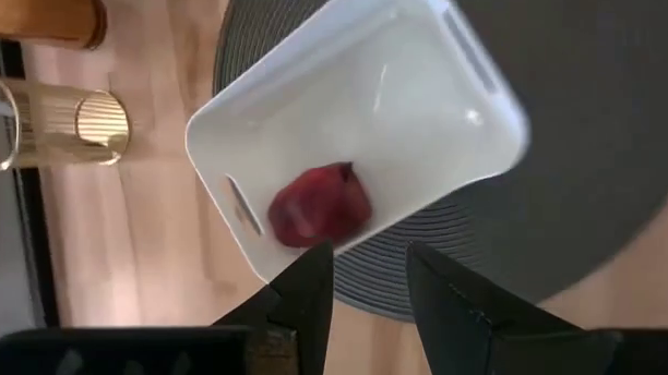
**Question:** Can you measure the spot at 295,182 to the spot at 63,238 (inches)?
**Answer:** roughly 13.9in

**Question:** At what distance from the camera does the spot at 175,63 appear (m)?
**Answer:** roughly 0.349m

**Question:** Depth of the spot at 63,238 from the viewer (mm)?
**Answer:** roughly 431mm

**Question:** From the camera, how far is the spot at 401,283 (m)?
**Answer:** roughly 0.299m

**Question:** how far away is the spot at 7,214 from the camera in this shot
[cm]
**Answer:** roughly 43.5cm

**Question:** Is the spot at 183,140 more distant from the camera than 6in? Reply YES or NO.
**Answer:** YES

